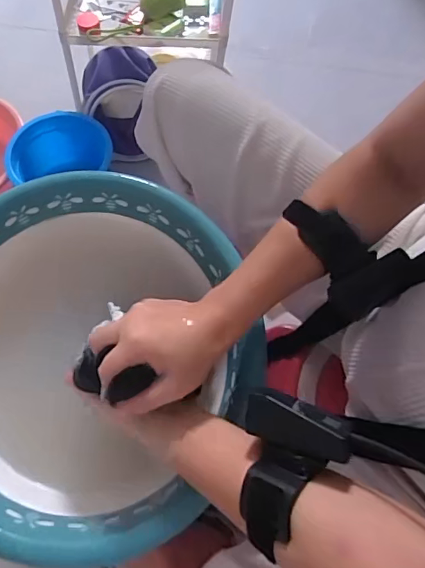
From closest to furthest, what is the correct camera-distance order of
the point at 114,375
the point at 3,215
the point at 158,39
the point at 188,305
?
the point at 114,375 < the point at 188,305 < the point at 3,215 < the point at 158,39

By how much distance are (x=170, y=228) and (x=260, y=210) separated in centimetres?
10.5

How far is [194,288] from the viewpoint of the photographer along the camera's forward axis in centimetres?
69.1

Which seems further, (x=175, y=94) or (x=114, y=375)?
(x=175, y=94)

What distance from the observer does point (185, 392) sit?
40.4 centimetres

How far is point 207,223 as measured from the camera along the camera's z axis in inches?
19.79

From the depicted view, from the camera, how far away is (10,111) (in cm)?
90.2

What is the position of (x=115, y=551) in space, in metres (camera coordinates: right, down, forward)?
(-0.085, 0.206, 0.398)

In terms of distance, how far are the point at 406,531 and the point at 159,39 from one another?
726mm

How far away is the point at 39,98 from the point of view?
1.256 metres

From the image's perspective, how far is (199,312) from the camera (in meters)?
0.413

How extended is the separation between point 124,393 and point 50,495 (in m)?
0.177

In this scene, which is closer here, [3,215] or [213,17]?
[3,215]

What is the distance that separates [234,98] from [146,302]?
10.58 inches

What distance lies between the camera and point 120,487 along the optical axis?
51.2 cm

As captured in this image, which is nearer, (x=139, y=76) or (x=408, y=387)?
(x=408, y=387)

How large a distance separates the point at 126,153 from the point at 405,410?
29.14 inches

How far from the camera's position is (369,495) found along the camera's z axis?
35.2 cm

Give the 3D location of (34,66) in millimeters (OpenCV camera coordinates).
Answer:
(-530, -649, 1170)

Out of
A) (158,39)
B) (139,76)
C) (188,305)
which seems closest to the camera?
(188,305)

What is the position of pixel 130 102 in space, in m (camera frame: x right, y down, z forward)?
(-0.182, -0.403, 0.923)

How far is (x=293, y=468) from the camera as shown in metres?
0.363

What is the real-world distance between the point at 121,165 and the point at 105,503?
2.211 ft
